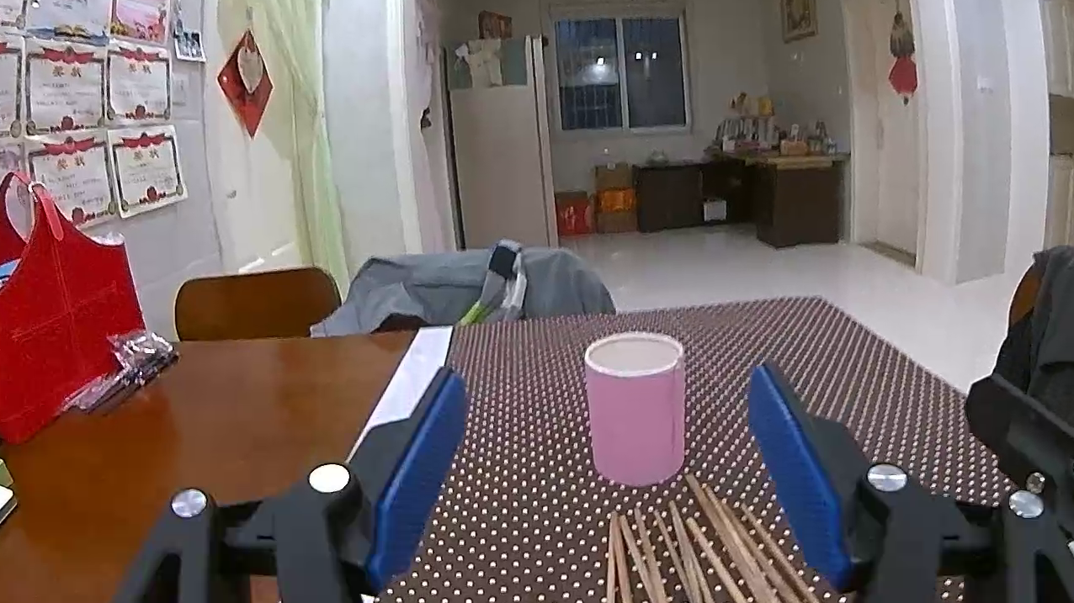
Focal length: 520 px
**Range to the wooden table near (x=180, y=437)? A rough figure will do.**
~42cm

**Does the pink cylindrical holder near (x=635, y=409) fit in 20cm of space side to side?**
yes

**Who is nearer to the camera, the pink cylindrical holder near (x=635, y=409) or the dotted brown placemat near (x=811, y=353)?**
the pink cylindrical holder

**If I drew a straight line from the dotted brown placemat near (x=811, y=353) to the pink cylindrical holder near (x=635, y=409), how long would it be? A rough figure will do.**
~33cm

